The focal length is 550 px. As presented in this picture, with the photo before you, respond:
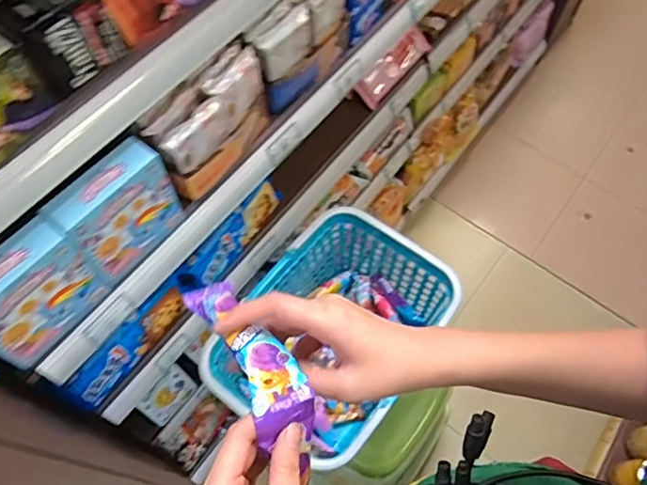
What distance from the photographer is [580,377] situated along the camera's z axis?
40.3 centimetres

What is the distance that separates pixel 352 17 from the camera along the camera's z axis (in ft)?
2.567

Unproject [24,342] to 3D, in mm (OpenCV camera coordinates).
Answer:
(-307, 103, 576)

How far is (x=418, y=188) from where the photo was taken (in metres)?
1.420

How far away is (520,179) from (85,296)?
1.510 metres

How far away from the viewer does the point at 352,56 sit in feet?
2.752

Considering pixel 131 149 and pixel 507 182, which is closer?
pixel 131 149

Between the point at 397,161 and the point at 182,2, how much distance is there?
83.4 centimetres

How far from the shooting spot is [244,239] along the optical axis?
90.2cm

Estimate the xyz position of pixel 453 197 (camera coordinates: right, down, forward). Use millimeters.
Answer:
(426, -146, 1779)

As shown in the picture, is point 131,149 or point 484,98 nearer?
point 131,149

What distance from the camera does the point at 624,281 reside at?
1.633 metres

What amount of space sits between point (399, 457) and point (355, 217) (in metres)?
0.419

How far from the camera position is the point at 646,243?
1.682m

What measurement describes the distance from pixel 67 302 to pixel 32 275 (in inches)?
2.89

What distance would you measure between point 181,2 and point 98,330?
376mm

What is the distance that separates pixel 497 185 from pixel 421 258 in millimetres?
977

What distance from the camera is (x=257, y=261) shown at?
93.7 cm

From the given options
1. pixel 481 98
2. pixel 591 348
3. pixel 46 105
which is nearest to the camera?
pixel 591 348

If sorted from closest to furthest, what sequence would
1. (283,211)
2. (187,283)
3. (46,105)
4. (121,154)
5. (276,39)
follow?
(46,105) < (121,154) < (276,39) < (187,283) < (283,211)

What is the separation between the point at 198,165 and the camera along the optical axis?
659 mm

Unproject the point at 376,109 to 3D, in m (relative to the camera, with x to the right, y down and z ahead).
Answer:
(0.104, -0.260, 1.066)

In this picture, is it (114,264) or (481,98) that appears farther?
(481,98)
